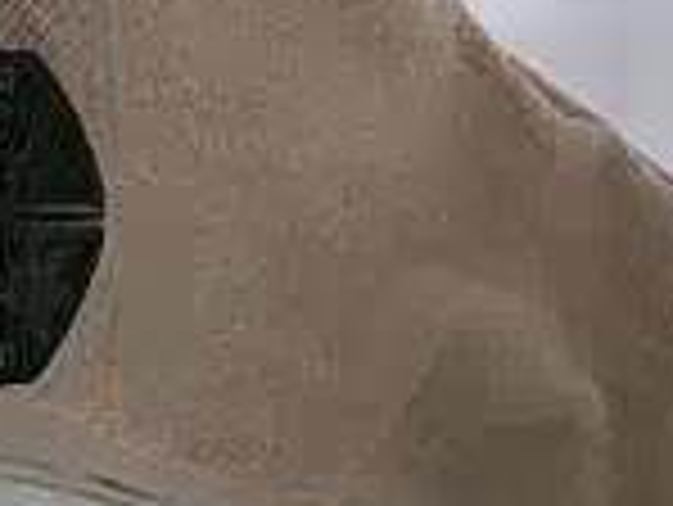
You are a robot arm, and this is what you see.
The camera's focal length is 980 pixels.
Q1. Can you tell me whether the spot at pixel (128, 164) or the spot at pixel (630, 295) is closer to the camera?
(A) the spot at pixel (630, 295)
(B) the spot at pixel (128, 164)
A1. B

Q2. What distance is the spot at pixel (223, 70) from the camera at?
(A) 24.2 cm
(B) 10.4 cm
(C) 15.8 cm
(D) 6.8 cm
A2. A

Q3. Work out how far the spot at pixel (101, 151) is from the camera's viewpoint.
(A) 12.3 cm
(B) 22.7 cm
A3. B

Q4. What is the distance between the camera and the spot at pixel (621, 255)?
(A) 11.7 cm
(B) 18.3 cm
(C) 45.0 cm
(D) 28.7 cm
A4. D

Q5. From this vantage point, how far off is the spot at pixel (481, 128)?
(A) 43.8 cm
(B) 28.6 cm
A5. B

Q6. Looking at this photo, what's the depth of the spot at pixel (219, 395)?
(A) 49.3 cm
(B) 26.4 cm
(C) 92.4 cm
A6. B

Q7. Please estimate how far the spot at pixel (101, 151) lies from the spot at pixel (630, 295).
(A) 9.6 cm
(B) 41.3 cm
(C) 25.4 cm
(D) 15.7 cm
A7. D

